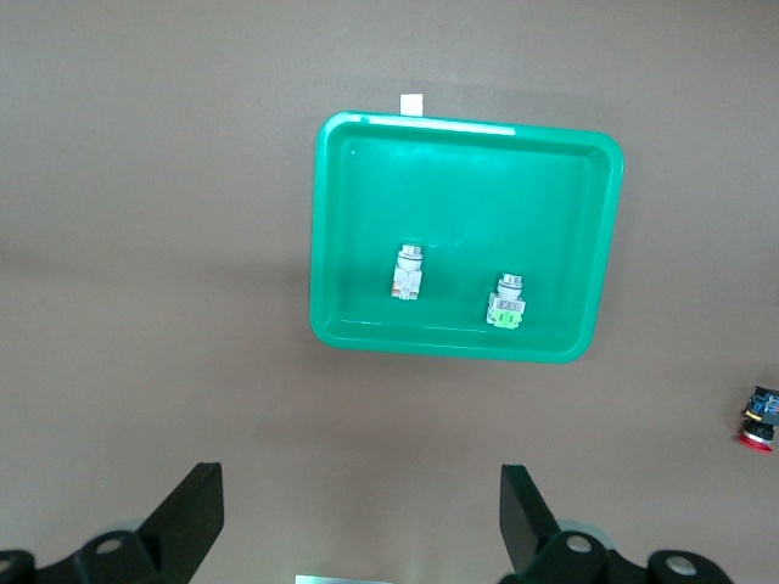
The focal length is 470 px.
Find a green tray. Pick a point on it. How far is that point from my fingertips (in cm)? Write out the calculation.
Where the fingertips would meet: pixel (363, 475), depth ≈ 16.4 cm
Green tray: pixel (496, 197), depth ≈ 54.1 cm
Forward = object depth - fingertip depth = 54.1 - 16.4 = 37.7 cm
Right of the fingertips ≈ 12.8 cm
Down from the fingertips ≈ -17.7 cm
Distance = sqrt(forward^2 + right^2 + down^2) = sqrt(37.7^2 + 12.8^2 + (-17.7)^2) = 43.6 cm
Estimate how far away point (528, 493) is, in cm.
12.9
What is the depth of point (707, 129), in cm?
52.3
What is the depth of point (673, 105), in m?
0.516
